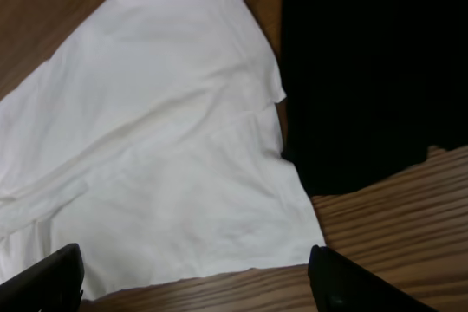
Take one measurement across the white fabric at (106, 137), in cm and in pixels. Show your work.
Real size ≈ 32.7 cm
Edge pixels: (87, 20), (131, 287)
Size in the image = √((131 − 87)² + (287 − 20)²) = 271 px
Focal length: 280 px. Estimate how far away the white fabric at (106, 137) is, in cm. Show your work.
Depth = focal length × real size / size in the image = 280 × 32.7 / 271 = 33.8 cm
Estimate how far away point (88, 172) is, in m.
0.35
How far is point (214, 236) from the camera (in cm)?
30.7
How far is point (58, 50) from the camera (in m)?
0.33
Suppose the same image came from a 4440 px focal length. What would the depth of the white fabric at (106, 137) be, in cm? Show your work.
Depth = focal length × real size / size in the image = 4440 × 32.7 / 271 = 535.7 cm
